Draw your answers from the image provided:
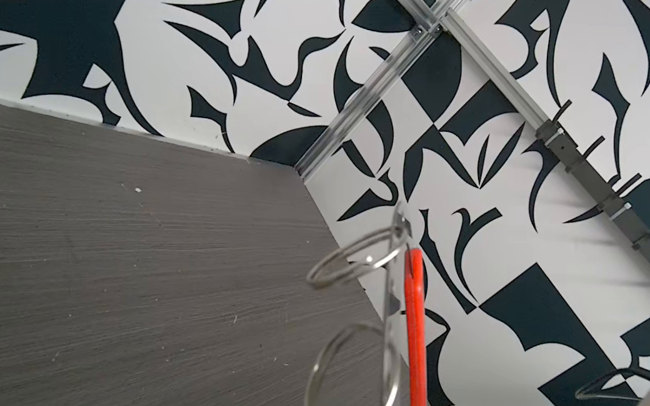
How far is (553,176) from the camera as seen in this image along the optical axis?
2.280 ft

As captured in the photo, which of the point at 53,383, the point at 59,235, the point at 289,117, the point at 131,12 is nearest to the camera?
the point at 53,383

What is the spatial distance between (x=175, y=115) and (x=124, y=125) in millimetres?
77

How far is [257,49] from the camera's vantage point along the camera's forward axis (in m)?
0.727

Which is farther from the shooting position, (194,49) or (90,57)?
(194,49)

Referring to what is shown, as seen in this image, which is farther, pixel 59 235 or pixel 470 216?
pixel 470 216

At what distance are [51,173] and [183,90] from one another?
241 mm

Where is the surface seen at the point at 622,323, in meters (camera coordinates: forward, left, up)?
(0.610, -0.482, -0.183)

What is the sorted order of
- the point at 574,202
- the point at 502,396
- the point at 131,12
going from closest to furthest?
1. the point at 131,12
2. the point at 574,202
3. the point at 502,396

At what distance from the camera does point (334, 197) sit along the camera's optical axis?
98.2cm

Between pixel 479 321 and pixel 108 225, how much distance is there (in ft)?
2.027

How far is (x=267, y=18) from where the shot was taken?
692 millimetres

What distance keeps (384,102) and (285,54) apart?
257 millimetres

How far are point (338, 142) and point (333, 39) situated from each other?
0.244 meters

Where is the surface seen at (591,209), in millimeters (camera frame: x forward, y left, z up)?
(653, -452, -10)

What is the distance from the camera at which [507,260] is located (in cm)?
73.1

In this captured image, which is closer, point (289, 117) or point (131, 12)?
point (131, 12)

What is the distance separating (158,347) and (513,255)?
0.583 metres

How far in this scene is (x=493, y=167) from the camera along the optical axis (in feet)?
2.498

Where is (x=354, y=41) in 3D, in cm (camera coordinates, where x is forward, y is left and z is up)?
(81.6, -6.3, 28.9)

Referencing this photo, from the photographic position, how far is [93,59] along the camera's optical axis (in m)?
0.612

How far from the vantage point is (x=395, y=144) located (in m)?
0.896

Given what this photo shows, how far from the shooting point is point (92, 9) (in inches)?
22.31
